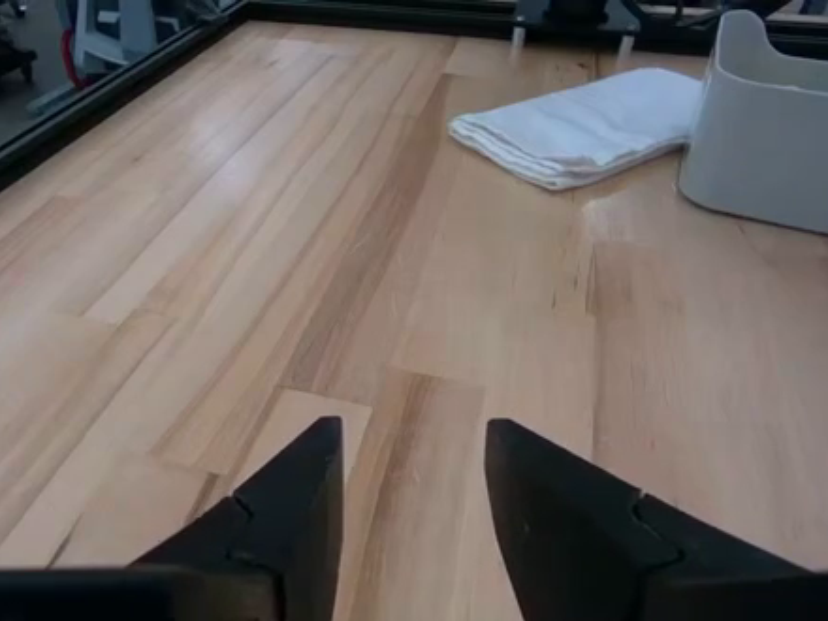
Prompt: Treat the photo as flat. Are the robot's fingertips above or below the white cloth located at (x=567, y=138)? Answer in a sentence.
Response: In the photo, the robot's fingertips are below the white cloth located at (x=567, y=138).

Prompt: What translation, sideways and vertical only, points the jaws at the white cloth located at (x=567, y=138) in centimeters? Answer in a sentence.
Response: You point straight at the white cloth after moving 14.0 cm right and 4.5 cm up.

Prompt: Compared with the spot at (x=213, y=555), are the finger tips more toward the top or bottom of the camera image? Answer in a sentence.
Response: The finger tips are closer to the top edge than the spot at (x=213, y=555).

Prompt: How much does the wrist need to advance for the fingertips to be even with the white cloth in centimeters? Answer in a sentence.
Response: The forward offset of the white cloth from the gripper's fingertips along the gripper's axis is 37.2 cm.

